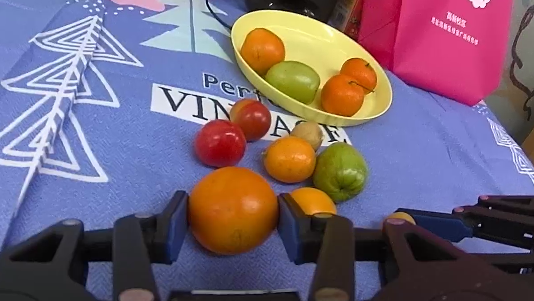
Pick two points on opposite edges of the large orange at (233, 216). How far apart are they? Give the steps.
Actual span ≈ 3.8 cm
Endpoints: (233, 167), (233, 255)
Span in the image = 255 - 167 = 88 px
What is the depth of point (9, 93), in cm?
19.9
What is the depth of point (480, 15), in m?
0.43
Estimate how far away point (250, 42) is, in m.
0.31
